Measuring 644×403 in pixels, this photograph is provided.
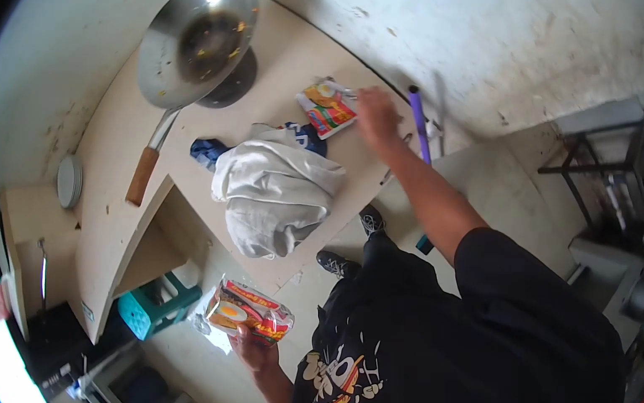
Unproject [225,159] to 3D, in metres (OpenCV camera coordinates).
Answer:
(-0.210, -0.092, 0.528)

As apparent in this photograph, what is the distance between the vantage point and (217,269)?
1.466m

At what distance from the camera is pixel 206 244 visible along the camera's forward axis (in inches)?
58.13

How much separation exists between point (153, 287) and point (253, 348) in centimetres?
172.9

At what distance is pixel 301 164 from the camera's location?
1.602 feet

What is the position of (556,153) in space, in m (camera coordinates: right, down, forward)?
(1.546, -0.364, 1.160)

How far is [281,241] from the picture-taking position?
0.525 m

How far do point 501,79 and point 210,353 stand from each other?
7.145ft

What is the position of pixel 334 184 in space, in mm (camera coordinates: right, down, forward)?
(26, -36, 531)

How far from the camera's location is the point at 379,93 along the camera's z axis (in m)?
0.474

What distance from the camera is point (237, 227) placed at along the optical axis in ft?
1.637

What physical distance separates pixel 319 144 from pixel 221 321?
1.387ft

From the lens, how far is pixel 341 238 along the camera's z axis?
135.2 centimetres

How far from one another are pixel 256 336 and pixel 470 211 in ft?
1.204

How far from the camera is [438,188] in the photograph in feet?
1.188

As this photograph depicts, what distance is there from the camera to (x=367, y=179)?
24.16 inches
